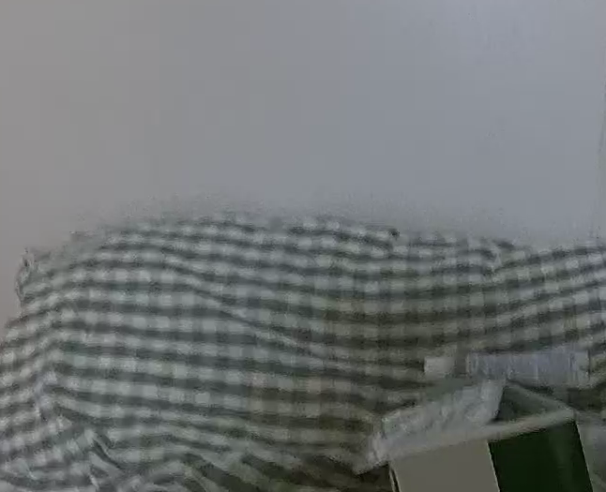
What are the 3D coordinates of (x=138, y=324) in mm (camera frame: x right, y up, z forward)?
(-119, -51, 401)

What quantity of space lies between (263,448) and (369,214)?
0.21 m

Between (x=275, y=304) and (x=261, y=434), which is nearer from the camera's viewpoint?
(x=261, y=434)

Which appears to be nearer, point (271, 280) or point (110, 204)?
point (271, 280)

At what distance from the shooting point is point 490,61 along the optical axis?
0.41 m

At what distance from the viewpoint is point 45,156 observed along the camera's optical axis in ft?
1.66

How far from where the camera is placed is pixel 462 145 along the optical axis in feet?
1.43

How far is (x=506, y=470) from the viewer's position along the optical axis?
0.606ft

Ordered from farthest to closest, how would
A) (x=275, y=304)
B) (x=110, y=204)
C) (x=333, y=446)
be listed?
1. (x=110, y=204)
2. (x=275, y=304)
3. (x=333, y=446)

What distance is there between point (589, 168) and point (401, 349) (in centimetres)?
21.0

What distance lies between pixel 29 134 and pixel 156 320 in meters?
0.25

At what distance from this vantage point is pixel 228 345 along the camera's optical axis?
15.31 inches

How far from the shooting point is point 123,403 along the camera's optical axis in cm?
36.8

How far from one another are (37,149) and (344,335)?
0.34 meters

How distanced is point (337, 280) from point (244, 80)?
177 mm

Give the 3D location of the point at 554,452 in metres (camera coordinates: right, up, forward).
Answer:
(0.089, -0.073, 0.183)

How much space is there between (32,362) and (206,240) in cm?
16.1

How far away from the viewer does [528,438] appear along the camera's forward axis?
0.19m

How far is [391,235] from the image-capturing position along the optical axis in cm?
44.6

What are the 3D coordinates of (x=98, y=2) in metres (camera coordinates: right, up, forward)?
(-0.183, 0.208, 0.441)

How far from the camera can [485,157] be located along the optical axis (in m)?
0.43

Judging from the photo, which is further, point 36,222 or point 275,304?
point 36,222

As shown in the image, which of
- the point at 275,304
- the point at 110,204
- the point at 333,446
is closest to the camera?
the point at 333,446
